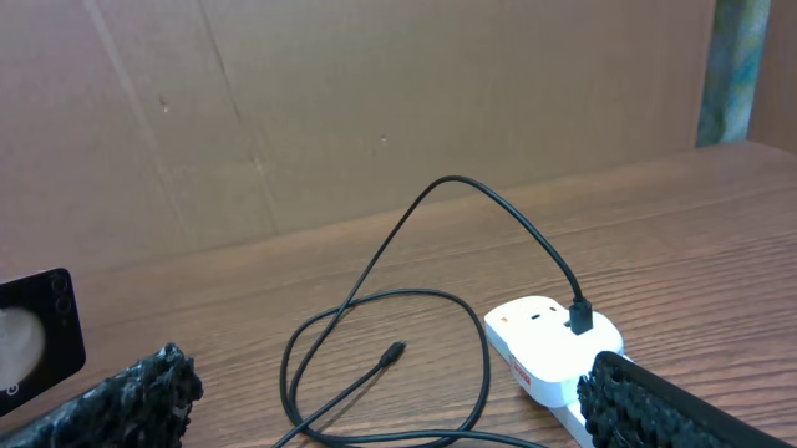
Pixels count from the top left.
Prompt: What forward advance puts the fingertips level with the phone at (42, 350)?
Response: approximately 11.1 cm

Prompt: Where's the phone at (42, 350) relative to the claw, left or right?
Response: left

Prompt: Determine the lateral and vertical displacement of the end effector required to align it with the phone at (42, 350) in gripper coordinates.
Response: 20.9 cm to the left, then 9.6 cm down

